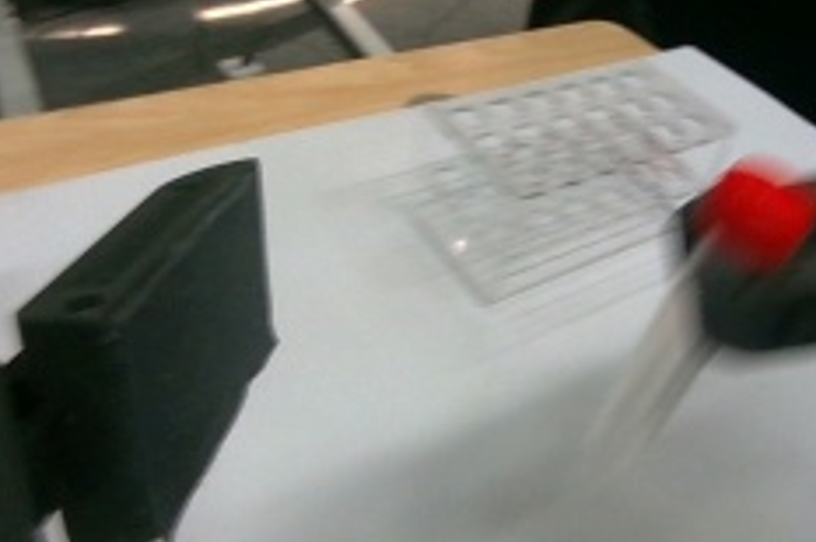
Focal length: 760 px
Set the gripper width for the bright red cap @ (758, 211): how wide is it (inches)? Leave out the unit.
0.8

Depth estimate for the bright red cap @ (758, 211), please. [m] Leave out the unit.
0.157

